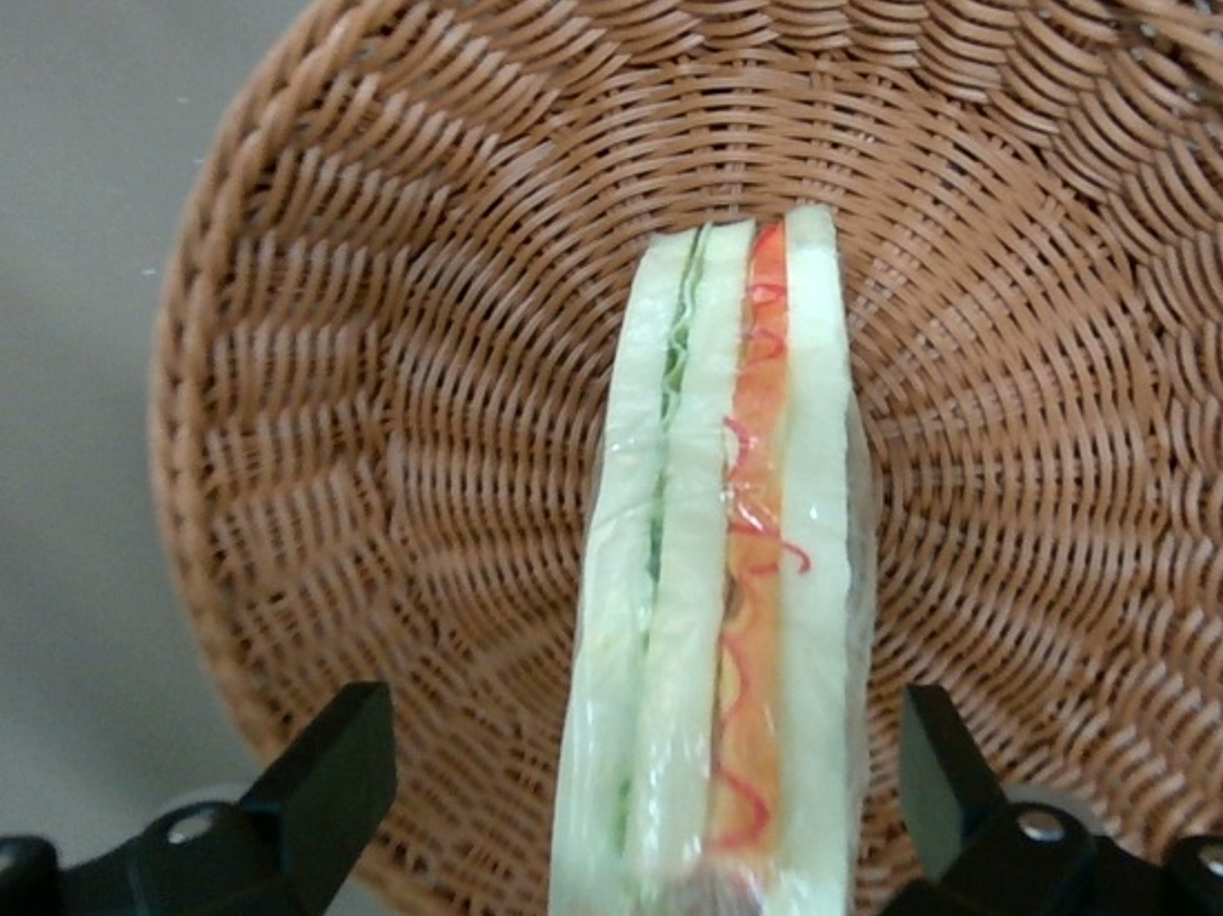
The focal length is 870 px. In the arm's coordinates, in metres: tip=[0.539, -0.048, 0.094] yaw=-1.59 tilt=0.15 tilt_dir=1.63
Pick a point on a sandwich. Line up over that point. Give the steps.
Sandwich: pixel (723, 612)
Spot straight below the gripper: (653, 696)
Offset right in the image ≈ 0.015 m
Offset up in the image ≈ 0.021 m
Image right, in the arm's axes = (cos(yaw), sin(yaw)) = (cos(-1.59), sin(-1.59)) = (-0.019, -1.000)
Image up, in the arm's axes = (-sin(yaw), cos(yaw)) = (1.000, -0.019)
Move = offset right * image right + offset up * image up = 0.015 * (-0.019, -1.000) + 0.021 * (1.000, -0.019) = (0.021, -0.015) m
New position = tip + move = (0.539, -0.048) + (0.021, -0.015) = (0.560, -0.063) m
Length of the move = sqrt(0.021^2 + (-0.015)^2) = 0.026 m
Already lined up (within 0.02 m)? 0.026 >= 0.02, so no
